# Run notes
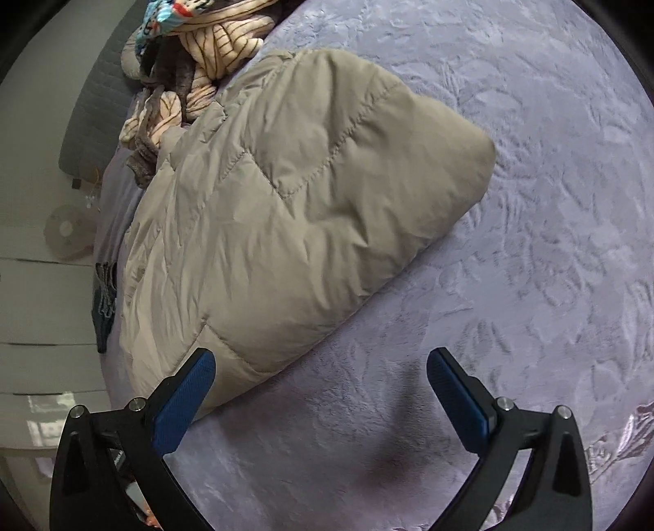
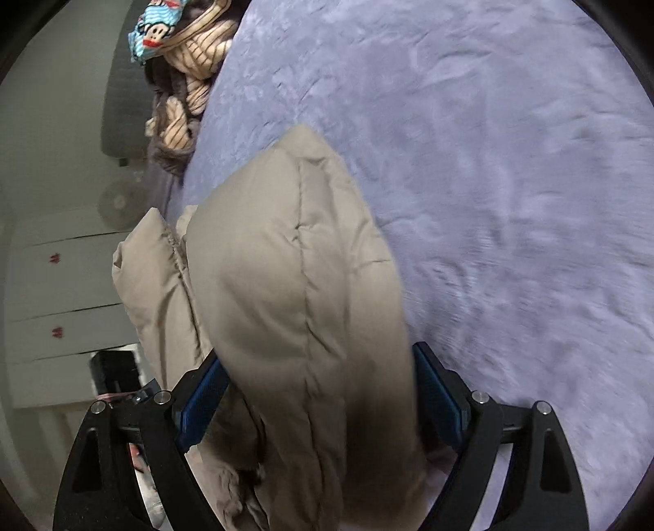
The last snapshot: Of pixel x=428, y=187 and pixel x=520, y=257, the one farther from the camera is pixel x=428, y=187.
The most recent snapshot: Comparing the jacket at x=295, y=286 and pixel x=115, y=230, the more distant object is pixel x=115, y=230.
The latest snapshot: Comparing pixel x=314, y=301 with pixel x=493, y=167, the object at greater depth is pixel x=314, y=301.
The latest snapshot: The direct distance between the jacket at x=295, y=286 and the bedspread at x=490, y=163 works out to 0.086 m.
